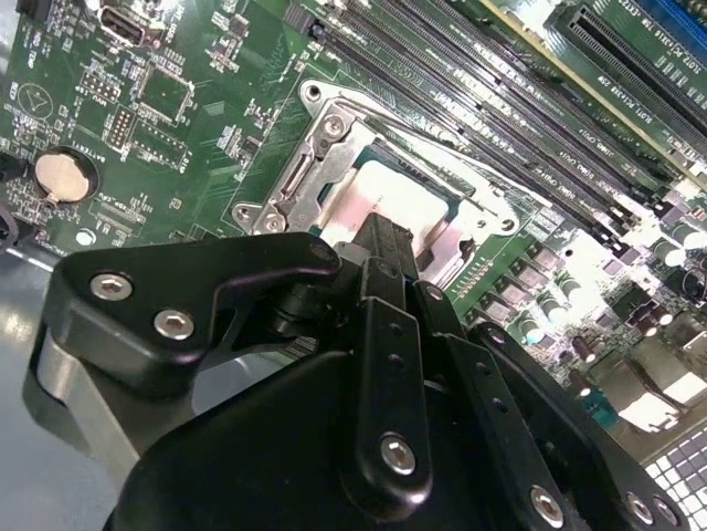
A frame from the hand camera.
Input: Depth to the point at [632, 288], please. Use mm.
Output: 198 millimeters or so.
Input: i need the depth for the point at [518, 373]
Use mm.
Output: The point at [518, 373] sits about 110 millimeters away.
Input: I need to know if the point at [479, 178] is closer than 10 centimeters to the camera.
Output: no
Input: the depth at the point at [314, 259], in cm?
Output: 11.4 centimeters from the camera.
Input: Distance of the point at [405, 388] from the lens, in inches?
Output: It's 3.1 inches away.
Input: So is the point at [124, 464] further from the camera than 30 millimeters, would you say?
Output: yes
